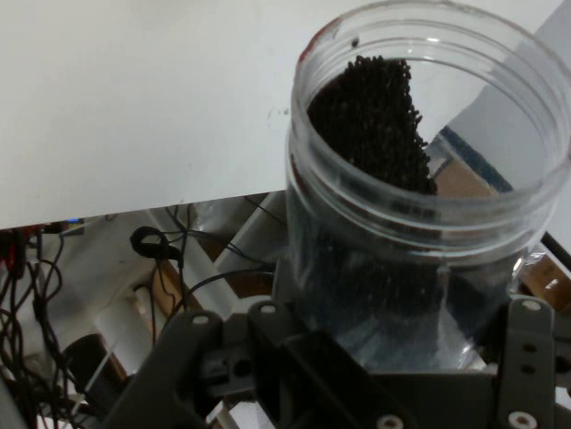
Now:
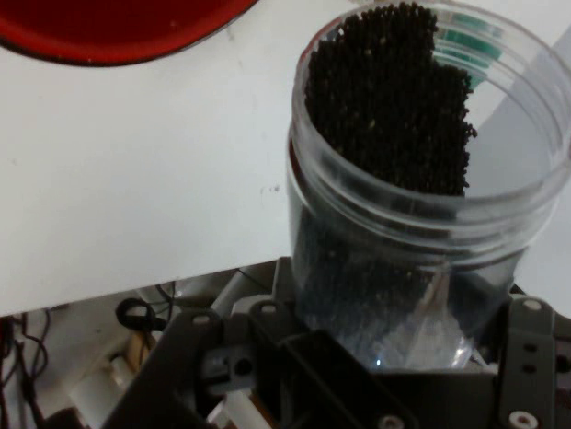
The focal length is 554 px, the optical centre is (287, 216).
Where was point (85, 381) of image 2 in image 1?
[109, 309]
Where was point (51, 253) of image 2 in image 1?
[43, 165]
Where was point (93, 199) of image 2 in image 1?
[84, 108]
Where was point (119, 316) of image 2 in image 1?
[134, 244]
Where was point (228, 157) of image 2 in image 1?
[232, 72]
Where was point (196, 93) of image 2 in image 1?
out of view
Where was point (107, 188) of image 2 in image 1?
[98, 97]
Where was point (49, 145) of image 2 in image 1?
[29, 44]
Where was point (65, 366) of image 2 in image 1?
[90, 294]
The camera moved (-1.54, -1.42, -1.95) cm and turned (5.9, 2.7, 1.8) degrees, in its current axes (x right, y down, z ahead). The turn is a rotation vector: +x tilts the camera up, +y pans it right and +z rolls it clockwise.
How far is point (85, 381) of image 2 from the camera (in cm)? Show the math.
Match in image 1: (109, 309)
Lens distortion: small
Without the rotation = (109, 309) rotated by (-5.9, -2.7, -1.8) degrees = (79, 377)
Disparity in x = 79 - 85 = -6 px, too small to triangulate
Estimated depth ≈ 179.3 cm
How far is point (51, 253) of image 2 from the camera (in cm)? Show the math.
Match in image 1: (43, 165)
Lens distortion: small
Without the rotation = (43, 165) rotated by (-5.9, -2.7, -1.8) degrees = (11, 230)
Disparity in x = 11 - 51 = -40 px
Pixels from centre = 11 - 287 = -276 px
Depth = (focal length · move right - pixels from centre · move ahead) / disparity = (554 · (-1.54) - (-276) · (-1.95)) / (-40) = (-853.16 - 538.2) / (-40) = -1391.36 / (-40) = 34.8 cm
